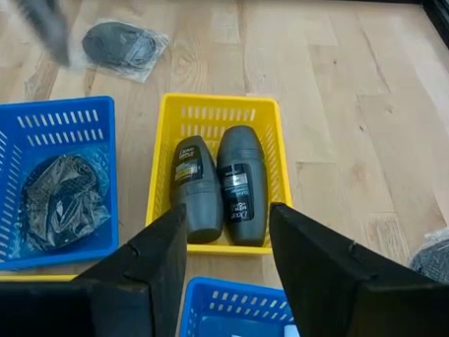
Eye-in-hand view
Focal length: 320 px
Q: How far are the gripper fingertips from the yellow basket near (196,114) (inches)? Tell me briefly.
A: The Euclidean distance from the gripper fingertips to the yellow basket near (196,114) is 8.8 inches.
